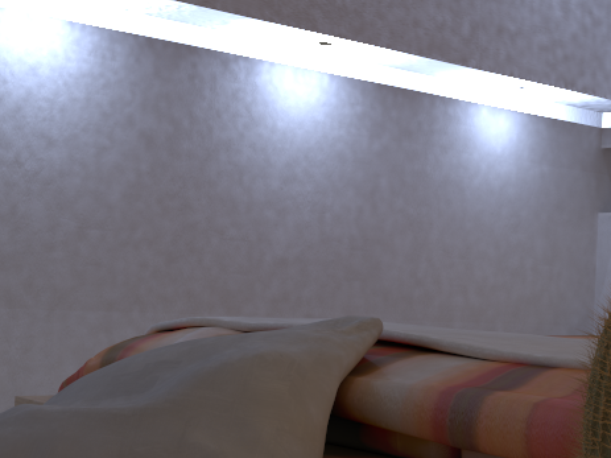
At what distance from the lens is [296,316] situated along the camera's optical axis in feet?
12.7

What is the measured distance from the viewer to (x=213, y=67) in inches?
146

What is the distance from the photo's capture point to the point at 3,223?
3.27 meters

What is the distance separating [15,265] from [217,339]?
75.2 inches

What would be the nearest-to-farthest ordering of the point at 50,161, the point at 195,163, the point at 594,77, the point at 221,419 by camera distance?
1. the point at 221,419
2. the point at 50,161
3. the point at 195,163
4. the point at 594,77

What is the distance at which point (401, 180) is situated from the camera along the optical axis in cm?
418

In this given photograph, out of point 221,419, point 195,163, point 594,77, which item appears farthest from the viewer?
point 594,77

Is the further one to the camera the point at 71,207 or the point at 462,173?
the point at 462,173

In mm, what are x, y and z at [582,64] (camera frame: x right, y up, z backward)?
(1058, 629, -4454)

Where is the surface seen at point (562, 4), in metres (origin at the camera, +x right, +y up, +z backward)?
(0.97, 0.84, -4.39)

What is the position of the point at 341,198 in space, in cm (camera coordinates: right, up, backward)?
(12, 10, -401)

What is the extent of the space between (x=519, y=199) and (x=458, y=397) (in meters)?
3.30

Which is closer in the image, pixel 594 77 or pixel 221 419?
pixel 221 419

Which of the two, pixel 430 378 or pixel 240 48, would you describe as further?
pixel 240 48

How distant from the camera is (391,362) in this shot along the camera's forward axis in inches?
60.9

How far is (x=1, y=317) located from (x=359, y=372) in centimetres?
195

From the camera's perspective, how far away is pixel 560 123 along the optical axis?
15.5 feet

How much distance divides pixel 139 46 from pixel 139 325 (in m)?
0.83

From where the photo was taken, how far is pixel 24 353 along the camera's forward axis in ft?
10.8

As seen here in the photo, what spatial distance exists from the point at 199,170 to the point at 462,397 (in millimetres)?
2411

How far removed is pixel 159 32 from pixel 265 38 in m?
0.38

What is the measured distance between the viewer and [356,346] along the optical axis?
1.51m

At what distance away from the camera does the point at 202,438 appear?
1.32 m
